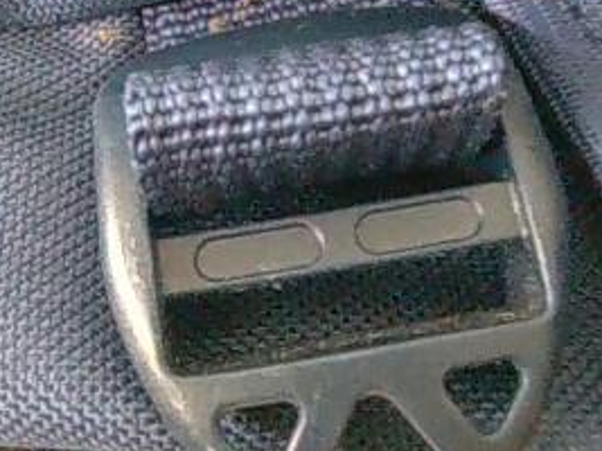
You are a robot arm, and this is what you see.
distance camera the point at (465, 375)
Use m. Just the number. 0.074
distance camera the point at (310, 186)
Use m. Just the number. 0.075
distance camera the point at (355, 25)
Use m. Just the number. 0.076
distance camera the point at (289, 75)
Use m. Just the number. 0.071
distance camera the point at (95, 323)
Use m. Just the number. 0.075
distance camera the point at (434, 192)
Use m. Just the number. 0.080
